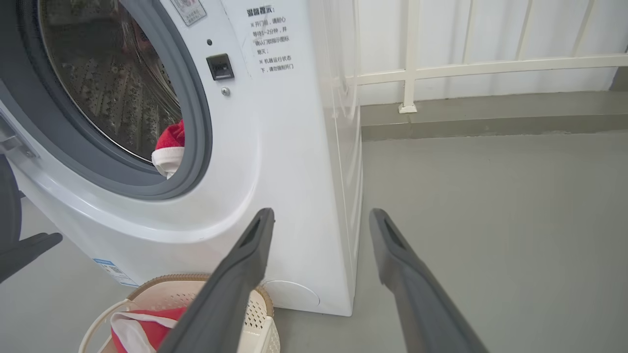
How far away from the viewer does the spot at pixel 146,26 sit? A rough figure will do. ~0.22 meters
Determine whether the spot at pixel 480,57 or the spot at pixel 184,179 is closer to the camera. the spot at pixel 184,179
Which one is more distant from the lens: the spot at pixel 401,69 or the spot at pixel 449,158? the spot at pixel 401,69
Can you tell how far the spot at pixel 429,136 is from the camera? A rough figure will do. ~1.01 meters
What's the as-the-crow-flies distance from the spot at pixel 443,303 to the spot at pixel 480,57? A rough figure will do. ~1.26 meters
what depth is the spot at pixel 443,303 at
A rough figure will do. ~0.06 meters
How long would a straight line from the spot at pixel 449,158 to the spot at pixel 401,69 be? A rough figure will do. ~0.46 meters
